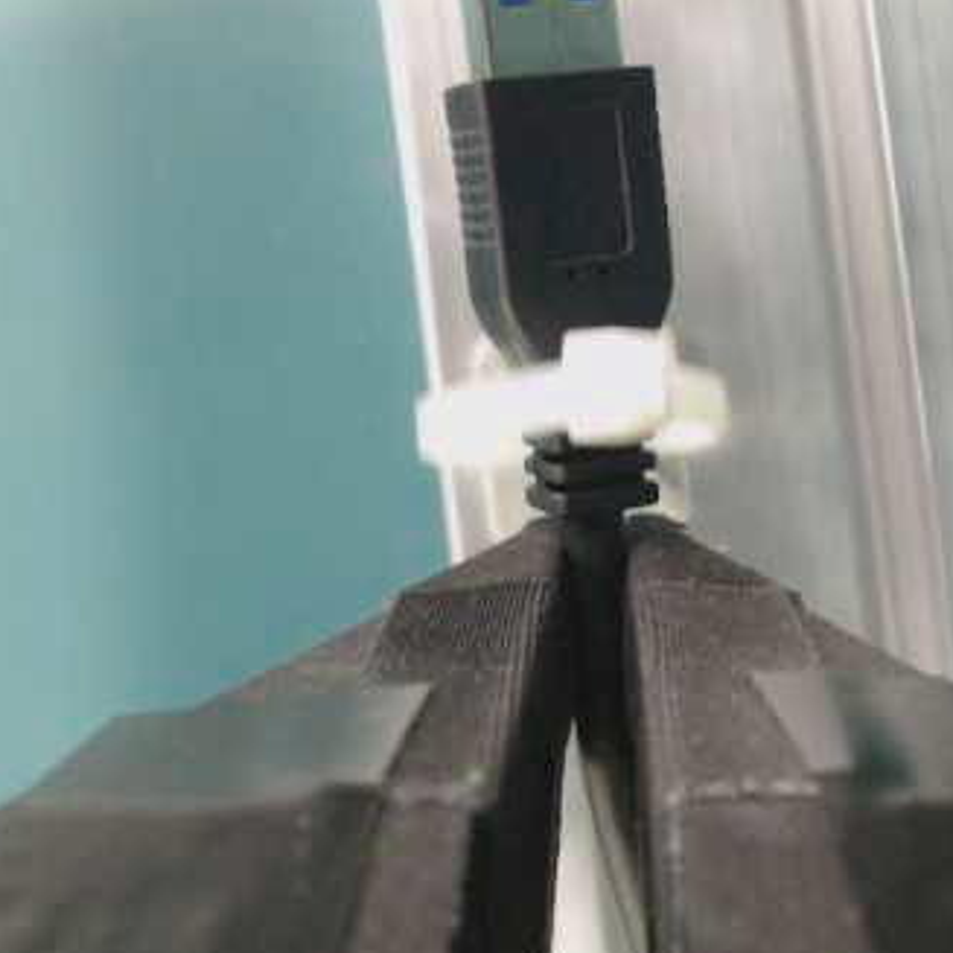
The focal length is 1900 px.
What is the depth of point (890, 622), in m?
0.194
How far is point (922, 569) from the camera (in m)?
0.194
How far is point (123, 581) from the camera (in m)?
0.216
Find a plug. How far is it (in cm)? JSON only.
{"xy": [558, 150], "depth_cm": 15.4}
